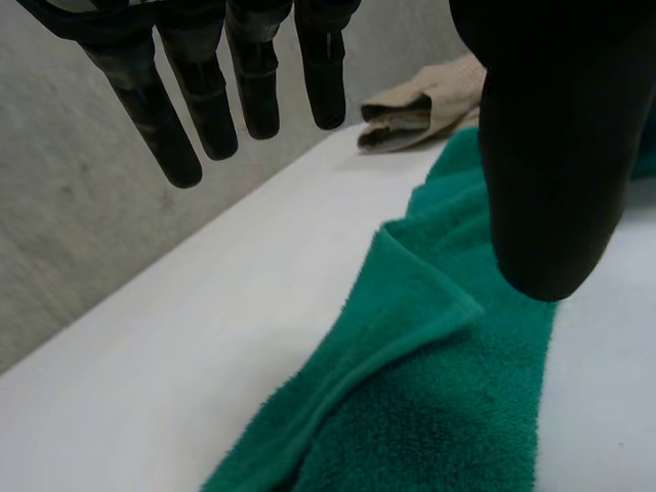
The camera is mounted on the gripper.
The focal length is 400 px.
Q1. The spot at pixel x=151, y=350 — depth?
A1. Around 15 in.

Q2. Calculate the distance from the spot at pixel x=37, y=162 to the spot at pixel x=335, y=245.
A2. approx 16 in

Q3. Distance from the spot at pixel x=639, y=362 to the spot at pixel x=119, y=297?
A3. 23 in

